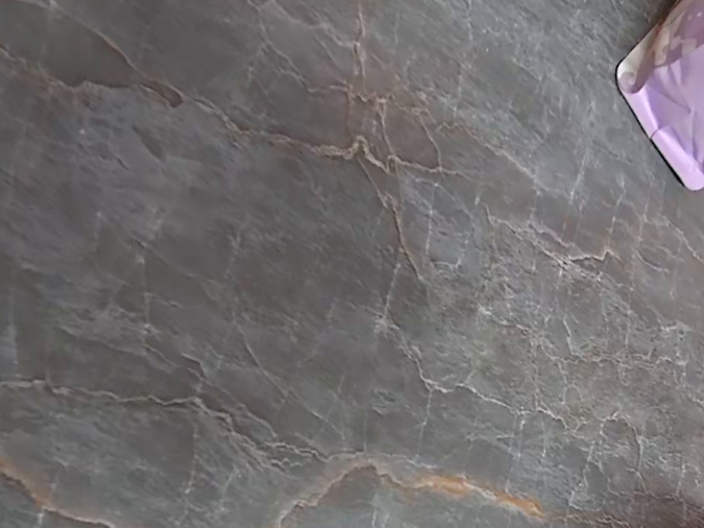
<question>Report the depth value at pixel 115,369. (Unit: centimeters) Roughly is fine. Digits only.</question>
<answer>20</answer>
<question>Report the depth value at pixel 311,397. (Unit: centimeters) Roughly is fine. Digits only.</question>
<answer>21</answer>
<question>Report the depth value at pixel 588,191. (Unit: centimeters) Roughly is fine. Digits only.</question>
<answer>27</answer>
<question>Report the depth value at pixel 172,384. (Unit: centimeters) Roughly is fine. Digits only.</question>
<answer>20</answer>
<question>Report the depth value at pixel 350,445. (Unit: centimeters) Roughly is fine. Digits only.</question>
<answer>22</answer>
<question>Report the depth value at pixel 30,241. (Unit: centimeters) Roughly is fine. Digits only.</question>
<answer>19</answer>
